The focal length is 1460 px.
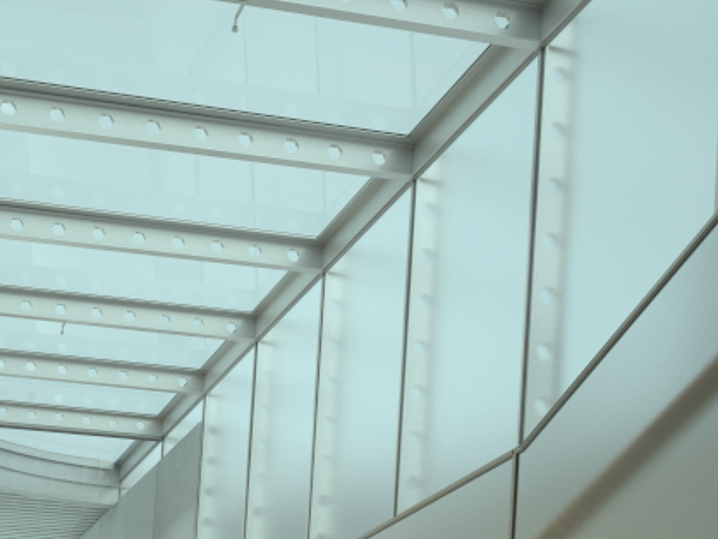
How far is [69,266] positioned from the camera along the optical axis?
1234cm

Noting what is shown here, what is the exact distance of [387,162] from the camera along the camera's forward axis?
10432mm

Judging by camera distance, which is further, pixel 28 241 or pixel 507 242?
pixel 28 241

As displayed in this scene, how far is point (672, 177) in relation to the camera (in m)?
7.31

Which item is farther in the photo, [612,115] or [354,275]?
[354,275]

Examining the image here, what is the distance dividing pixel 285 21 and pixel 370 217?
2.26 metres

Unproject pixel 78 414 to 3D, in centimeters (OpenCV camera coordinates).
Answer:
(-300, 143, 1614)

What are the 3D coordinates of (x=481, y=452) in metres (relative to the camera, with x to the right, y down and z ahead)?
(0.71, 0.98, 8.55)

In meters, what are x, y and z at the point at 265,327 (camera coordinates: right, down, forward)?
(-0.79, 0.46, 13.15)

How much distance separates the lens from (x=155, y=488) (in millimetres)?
16171

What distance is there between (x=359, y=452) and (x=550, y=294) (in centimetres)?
264

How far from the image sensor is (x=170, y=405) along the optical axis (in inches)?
630

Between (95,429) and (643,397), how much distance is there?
1278 centimetres

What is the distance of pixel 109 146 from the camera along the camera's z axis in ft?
34.2

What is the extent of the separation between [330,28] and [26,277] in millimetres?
4388

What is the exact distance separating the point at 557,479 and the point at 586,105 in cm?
431

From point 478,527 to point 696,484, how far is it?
1169mm

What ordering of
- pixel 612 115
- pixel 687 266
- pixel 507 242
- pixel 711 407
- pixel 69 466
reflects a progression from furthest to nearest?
pixel 69 466 > pixel 507 242 > pixel 612 115 > pixel 687 266 > pixel 711 407

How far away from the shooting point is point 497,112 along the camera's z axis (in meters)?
9.39

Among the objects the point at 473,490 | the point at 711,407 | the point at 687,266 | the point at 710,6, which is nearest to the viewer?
the point at 711,407

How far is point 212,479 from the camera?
14117mm

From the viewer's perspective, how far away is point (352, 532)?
1024 cm

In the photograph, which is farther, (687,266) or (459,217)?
(459,217)
